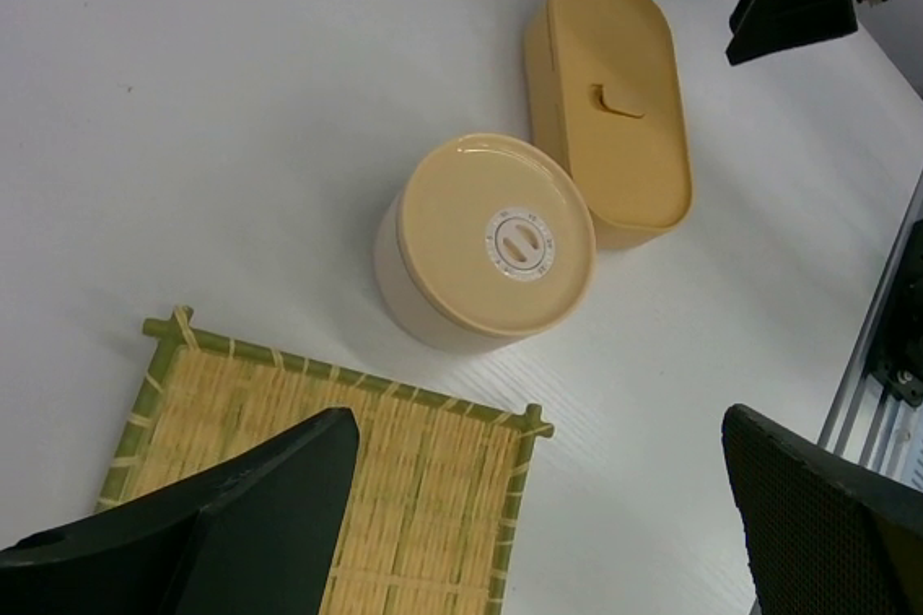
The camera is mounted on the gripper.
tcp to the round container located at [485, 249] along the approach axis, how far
That'd be 17.6 cm.

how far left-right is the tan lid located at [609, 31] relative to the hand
I'd say 5.1 cm to the right.

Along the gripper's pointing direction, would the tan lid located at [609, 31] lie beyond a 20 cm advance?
yes

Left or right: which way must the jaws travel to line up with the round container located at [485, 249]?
It's left for the round container located at [485, 249].

